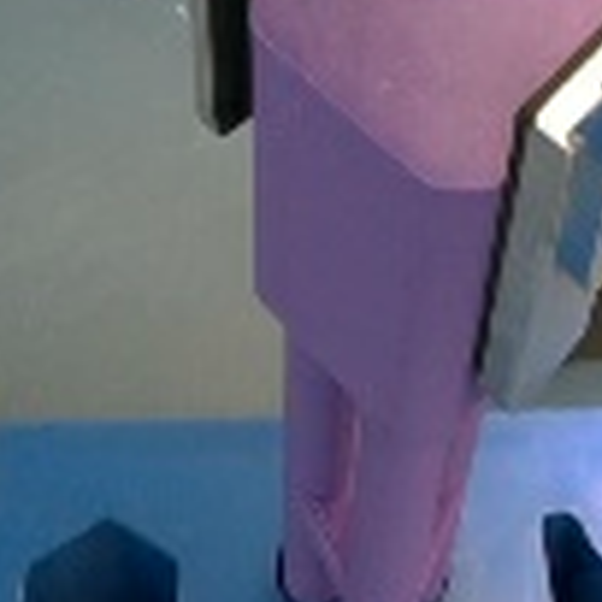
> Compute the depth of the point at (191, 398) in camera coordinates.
Around 32.1cm
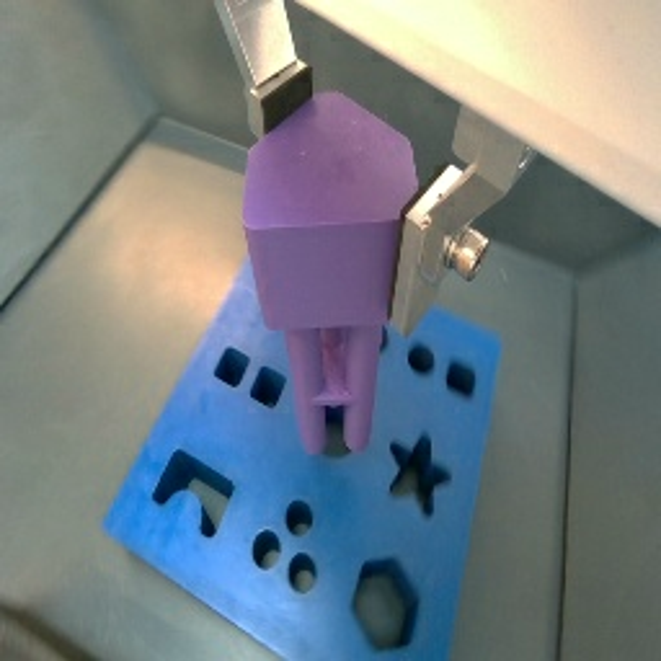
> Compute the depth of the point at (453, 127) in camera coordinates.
Around 38.9cm
